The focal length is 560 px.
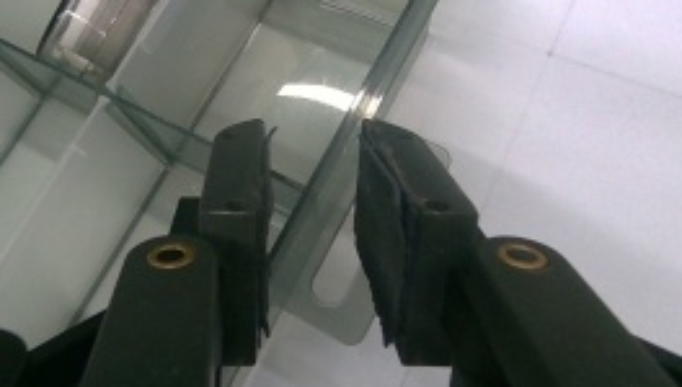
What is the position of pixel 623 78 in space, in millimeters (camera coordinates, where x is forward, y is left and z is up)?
(149, -70, 29)

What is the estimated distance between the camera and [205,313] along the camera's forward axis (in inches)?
2.41

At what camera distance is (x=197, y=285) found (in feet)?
0.216

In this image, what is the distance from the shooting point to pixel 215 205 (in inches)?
2.93

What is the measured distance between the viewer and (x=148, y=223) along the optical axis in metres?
0.145

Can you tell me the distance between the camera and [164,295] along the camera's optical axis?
0.063 meters

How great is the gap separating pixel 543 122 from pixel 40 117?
138 millimetres

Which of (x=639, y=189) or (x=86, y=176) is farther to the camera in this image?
(x=639, y=189)

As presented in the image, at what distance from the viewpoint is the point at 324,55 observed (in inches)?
6.12

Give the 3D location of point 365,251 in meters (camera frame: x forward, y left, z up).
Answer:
(0.096, -0.004, -0.010)

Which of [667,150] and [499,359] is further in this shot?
[667,150]

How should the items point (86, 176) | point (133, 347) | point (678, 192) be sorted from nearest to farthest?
point (133, 347) < point (86, 176) < point (678, 192)

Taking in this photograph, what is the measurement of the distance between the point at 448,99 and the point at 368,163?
0.065m

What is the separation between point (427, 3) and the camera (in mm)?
117

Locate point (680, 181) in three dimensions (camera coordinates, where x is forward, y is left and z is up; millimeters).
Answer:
(141, -78, 3)

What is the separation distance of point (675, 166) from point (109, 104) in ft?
0.428

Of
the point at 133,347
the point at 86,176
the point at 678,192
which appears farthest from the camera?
the point at 678,192

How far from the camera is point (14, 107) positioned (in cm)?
14.6

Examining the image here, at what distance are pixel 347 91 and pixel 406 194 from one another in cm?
7.9

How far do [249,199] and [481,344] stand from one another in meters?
0.034

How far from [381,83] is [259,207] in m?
0.034

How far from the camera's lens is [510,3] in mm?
157
